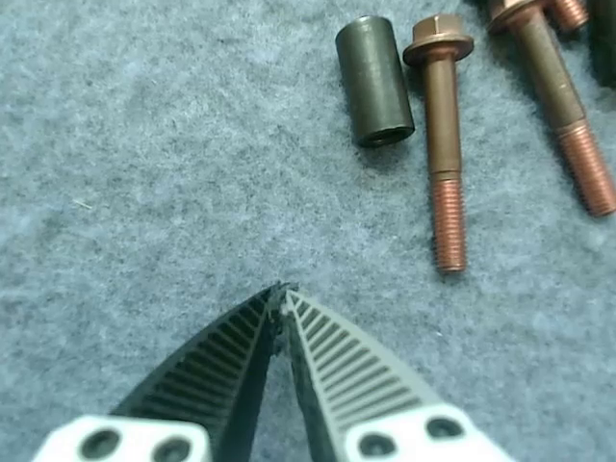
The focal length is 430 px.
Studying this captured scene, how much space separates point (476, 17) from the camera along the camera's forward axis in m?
0.139

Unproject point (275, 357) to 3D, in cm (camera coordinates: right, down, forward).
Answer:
(-1.0, 3.8, 12.9)

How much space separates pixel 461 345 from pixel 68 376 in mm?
120

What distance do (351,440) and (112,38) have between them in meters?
0.139

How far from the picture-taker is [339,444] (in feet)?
0.246

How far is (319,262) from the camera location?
13.4cm

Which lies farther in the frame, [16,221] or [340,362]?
[16,221]

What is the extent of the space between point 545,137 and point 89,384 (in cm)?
16.0

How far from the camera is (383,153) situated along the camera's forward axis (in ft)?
0.447

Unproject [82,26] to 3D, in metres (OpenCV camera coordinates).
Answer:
(-0.074, -0.067, 0.142)

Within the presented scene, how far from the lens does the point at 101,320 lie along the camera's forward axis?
0.442 feet

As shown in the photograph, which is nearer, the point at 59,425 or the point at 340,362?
the point at 340,362

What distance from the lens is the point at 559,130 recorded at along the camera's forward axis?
130 mm

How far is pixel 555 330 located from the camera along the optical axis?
5.16 inches

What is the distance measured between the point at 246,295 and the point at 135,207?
45 millimetres

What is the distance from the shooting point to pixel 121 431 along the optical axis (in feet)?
0.238

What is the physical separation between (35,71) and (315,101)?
0.092 metres

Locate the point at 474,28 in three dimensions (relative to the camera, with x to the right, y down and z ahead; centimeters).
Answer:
(5.3, -6.4, 13.9)

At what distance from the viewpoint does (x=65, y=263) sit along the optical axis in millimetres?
136

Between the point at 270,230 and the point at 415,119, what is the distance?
5.7cm

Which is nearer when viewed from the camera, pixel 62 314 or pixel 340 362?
pixel 340 362
